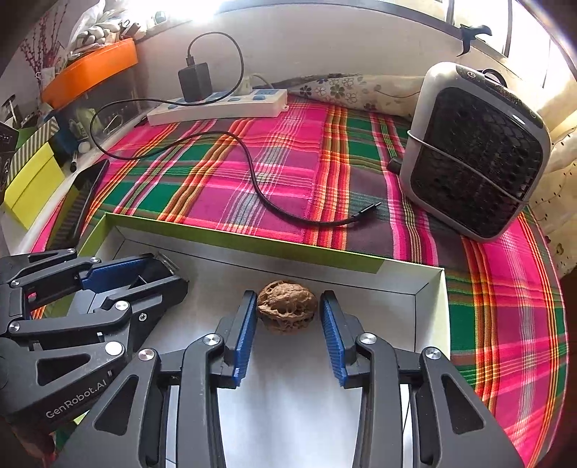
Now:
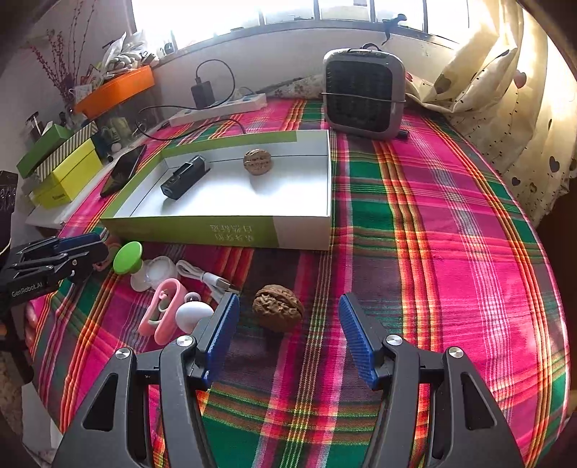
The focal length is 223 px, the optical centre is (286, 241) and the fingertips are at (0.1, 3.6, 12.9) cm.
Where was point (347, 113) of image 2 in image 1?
[449, 193]
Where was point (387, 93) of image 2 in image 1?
[522, 183]
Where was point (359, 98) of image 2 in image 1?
[478, 176]
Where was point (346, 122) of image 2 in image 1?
[439, 204]
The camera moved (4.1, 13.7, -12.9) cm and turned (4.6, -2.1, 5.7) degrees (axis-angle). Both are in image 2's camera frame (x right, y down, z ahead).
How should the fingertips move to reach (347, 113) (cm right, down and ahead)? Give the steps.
Match in image 1: (449, 193)
Lens distortion: too large to triangulate
Depth by eye ≈ 26.4 cm
Right of the camera ≈ 8.4 cm
Down from the camera ≈ -17.8 cm
Offset = (right, down, depth) - fingertips = (8.4, -17.8, 26.4) - (0.1, 3.6, 12.9) = (8.3, -21.4, 13.5) cm
Between the fingers? no
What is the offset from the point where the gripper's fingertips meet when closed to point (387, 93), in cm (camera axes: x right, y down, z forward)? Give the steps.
Match in image 1: (522, 183)
Lens distortion: too large to triangulate
Depth by eye ≈ 21.1 cm
Right of the camera ≈ 12.6 cm
Down from the camera ≈ -18.5 cm
Offset = (right, down, depth) - fingertips = (12.6, -18.5, 21.1) - (0.1, 3.6, 12.9) = (12.5, -22.1, 8.2) cm
Between the fingers? no
